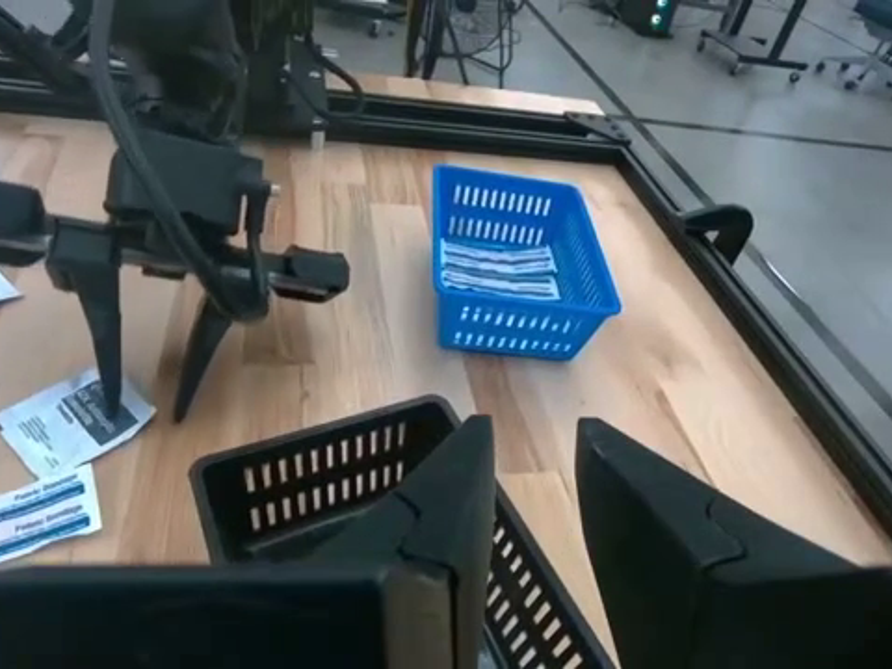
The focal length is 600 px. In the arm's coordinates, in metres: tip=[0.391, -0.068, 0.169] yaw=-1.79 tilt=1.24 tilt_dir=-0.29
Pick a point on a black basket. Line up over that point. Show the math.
Black basket: at (281, 489)
Going straight down, the gripper lands: below the image
Offset right in the image ≈ -0.067 m
Offset up in the image ≈ 0.083 m
Image right, in the arm's axes = (cos(yaw), sin(yaw)) = (cos(-1.79), sin(-1.79)) = (-0.217, -0.976)
Image up, in the arm's axes = (-sin(yaw), cos(yaw)) = (0.976, -0.217)
Move = offset right × image right + offset up × image up = -0.067 × (-0.217, -0.976) + 0.083 × (0.976, -0.217) = (0.096, 0.047) m
Target = tip + move = (0.391, -0.068) + (0.096, 0.047) = (0.487, -0.021) m
Length of the move = √(0.096² + 0.047²) = 0.107 m
Already lined up (within 0.02 m)? 0.107 ≥ 0.02, so no
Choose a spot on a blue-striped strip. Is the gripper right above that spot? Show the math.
Blue-striped strip: at (71, 491)
Going straight down, the gripper lands: below the image
Offset right in the image ≈ -0.162 m
Offset up in the image ≈ 0.090 m
Image right, in the arm's axes = (cos(yaw), sin(yaw)) = (cos(-1.79), sin(-1.79)) = (-0.217, -0.976)
Image up, in the arm's axes = (-sin(yaw), cos(yaw)) = (0.976, -0.217)
Move = offset right × image right + offset up × image up = -0.162 × (-0.217, -0.976) + 0.090 × (0.976, -0.217) = (0.123, 0.139) m
Target = tip + move = (0.391, -0.068) + (0.123, 0.139) = (0.514, 0.071) m
Length of the move = √(0.123² + 0.139²) = 0.186 m
Lined up (within 0.02 m)? 0.186 ≥ 0.02, so no
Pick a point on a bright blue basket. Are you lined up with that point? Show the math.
Bright blue basket: at (497, 210)
Going straight down, the gripper lands: below the image
Offset right in the image ≈ 0.030 m
Offset up in the image ≈ 0.351 m
Image right, in the arm's axes = (cos(yaw), sin(yaw)) = (cos(-1.79), sin(-1.79)) = (-0.217, -0.976)
Image up, in the arm's axes = (-sin(yaw), cos(yaw)) = (0.976, -0.217)
Move = offset right × image right + offset up × image up = 0.030 × (-0.217, -0.976) + 0.351 × (0.976, -0.217) = (0.336, -0.105) m
Target = tip + move = (0.391, -0.068) + (0.336, -0.105) = (0.727, -0.173) m
Length of the move = √(0.336² + (-0.105)²) = 0.352 m
Lined up (within 0.02 m)? 0.352 ≥ 0.02, so no
